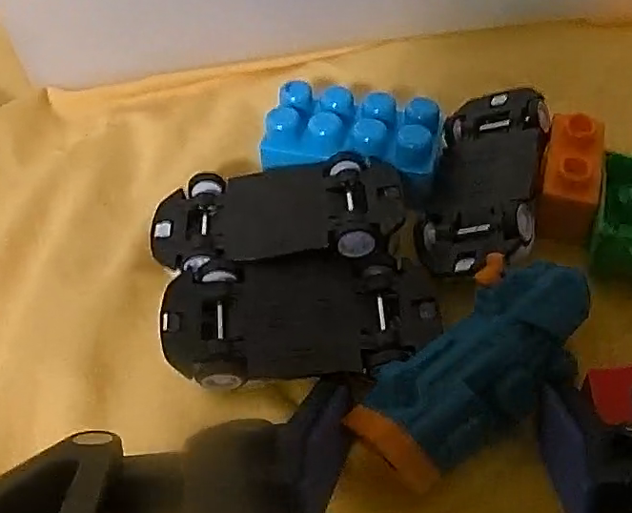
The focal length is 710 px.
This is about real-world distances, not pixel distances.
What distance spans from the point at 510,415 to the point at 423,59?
5.31 inches

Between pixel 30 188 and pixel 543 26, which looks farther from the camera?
pixel 543 26

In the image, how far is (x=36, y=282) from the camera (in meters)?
0.189

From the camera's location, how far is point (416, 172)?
187mm

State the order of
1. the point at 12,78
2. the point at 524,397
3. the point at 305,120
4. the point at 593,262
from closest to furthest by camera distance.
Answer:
the point at 524,397, the point at 593,262, the point at 305,120, the point at 12,78

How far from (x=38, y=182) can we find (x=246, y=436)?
0.138 metres

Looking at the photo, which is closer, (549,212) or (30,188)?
(549,212)

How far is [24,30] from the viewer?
8.22 inches

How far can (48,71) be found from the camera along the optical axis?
0.224 meters

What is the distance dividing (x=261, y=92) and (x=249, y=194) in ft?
0.192

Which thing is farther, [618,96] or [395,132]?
[618,96]

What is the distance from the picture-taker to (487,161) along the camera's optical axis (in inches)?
7.50

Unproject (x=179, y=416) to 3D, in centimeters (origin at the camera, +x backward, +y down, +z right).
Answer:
(-16.6, 3.8, -3.3)

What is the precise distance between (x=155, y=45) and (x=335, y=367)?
0.126 m

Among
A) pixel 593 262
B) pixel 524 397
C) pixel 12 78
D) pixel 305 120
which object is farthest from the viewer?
pixel 12 78

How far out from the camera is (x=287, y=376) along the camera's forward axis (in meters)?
0.159

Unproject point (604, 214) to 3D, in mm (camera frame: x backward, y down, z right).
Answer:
(-177, -11, 76)

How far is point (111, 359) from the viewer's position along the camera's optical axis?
17.5 centimetres

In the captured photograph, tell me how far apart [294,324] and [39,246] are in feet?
0.276

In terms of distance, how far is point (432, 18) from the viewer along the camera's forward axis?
23.1cm

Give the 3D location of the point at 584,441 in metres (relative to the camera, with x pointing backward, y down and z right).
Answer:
(-0.109, 0.031, 0.043)

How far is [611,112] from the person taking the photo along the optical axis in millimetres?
214

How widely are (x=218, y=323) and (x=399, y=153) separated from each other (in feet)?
0.221
